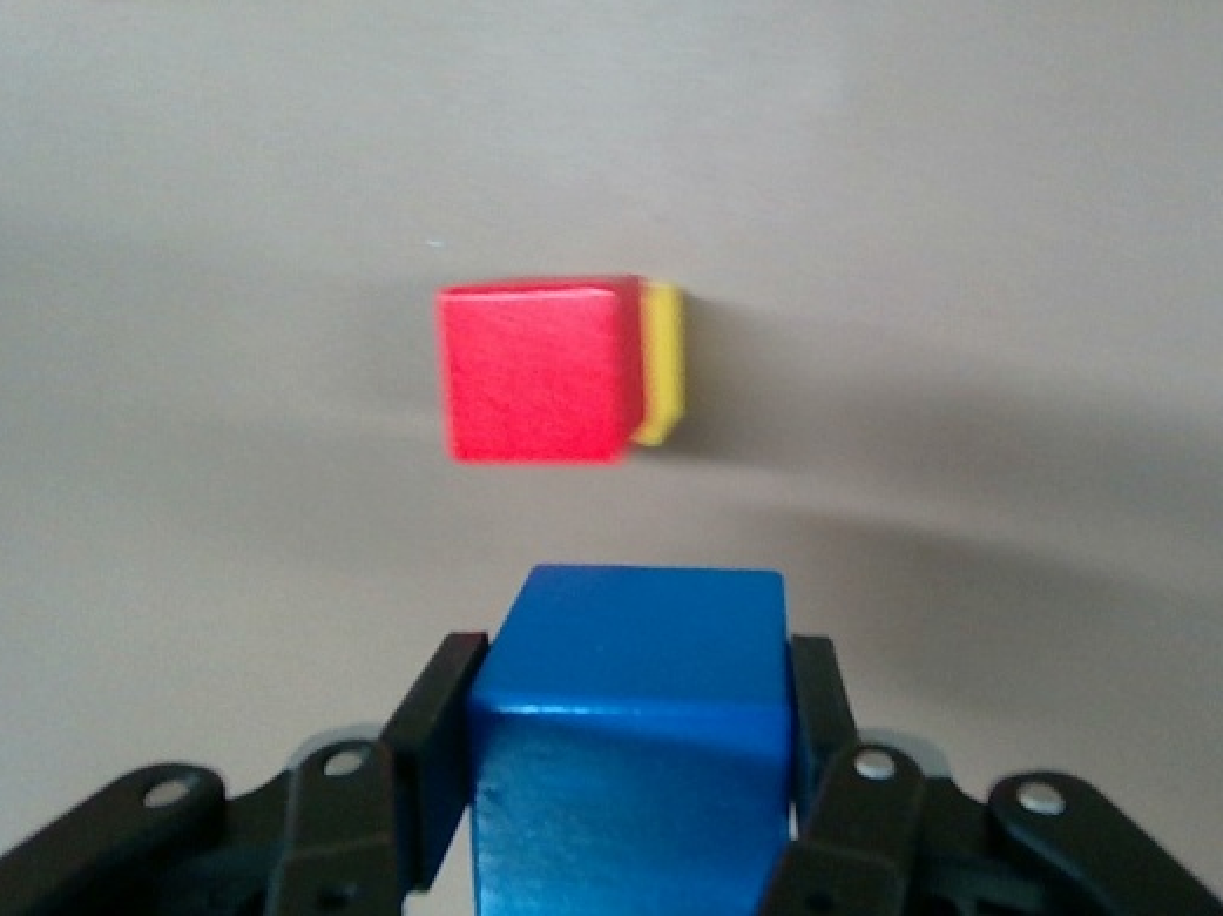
1. to bring the yellow block at column 674, row 374 to the blue block at column 632, row 691, closer to camera or farther from camera?
Closer.
2. Along the camera's axes, how far is it from the red block at column 543, row 376 to the blue block at column 632, row 691 in each of left/right, up/down and forward/back? (Unit: cm)
3.1 centimeters right; 4.6 centimeters down; 10.1 centimeters back.
3. For grasp planning: is the width of the red block at column 543, row 376 more than 11 centimeters?
No.
